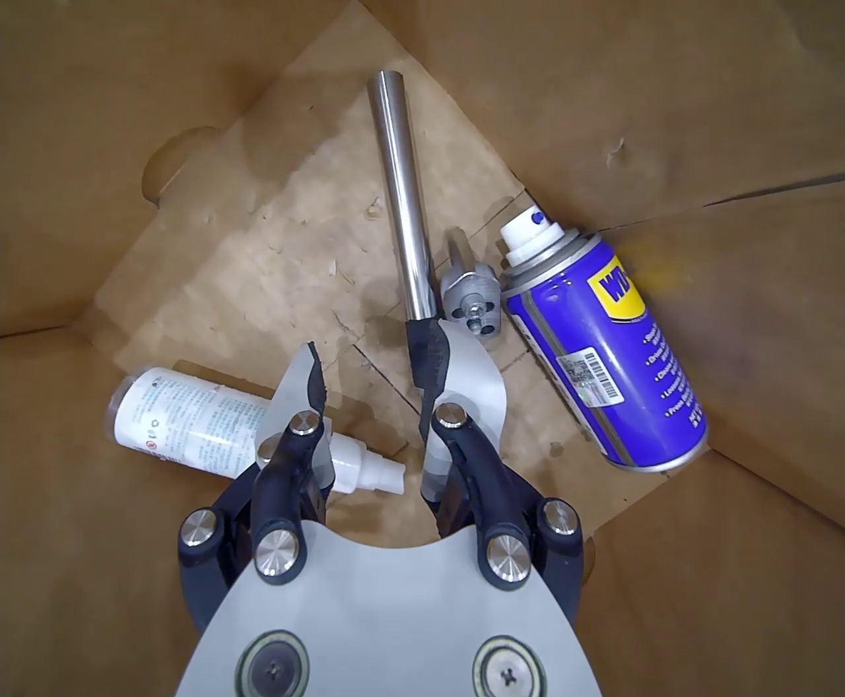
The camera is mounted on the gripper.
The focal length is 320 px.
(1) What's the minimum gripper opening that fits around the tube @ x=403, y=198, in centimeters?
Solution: Looks like 1.5 cm.
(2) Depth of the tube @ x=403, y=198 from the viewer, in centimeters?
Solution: Depth: 13.7 cm.
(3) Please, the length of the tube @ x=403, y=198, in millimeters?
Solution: About 105 mm, I think.
